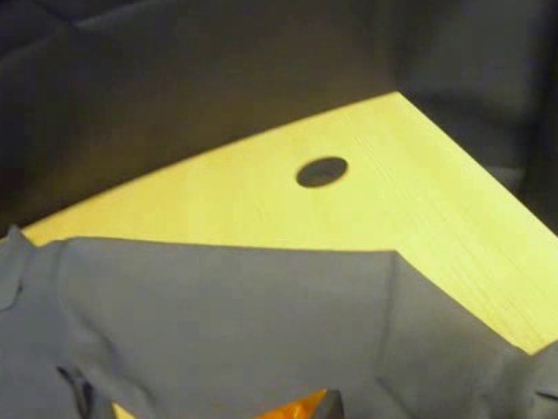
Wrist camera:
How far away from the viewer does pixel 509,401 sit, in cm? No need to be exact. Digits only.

18

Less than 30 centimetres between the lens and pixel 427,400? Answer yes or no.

Yes.

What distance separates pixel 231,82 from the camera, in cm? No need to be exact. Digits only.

49

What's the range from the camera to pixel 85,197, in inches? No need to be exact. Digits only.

21

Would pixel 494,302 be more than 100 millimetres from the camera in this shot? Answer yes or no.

Yes.

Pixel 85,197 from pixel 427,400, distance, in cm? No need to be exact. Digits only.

48

